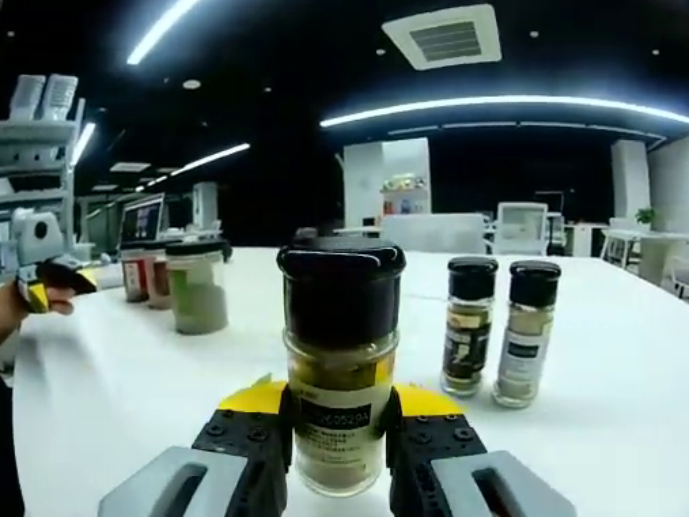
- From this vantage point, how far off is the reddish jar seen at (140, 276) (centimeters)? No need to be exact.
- 46 centimeters
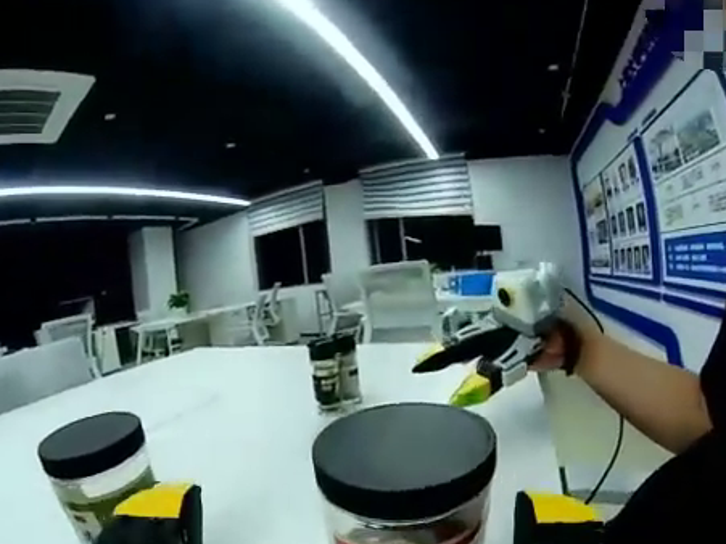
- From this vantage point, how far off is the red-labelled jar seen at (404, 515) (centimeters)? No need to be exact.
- 10 centimeters
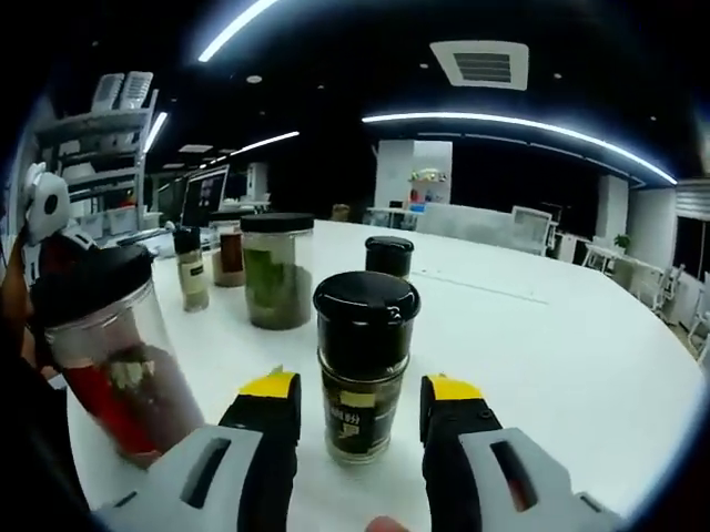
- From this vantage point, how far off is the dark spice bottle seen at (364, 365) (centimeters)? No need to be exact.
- 8 centimeters
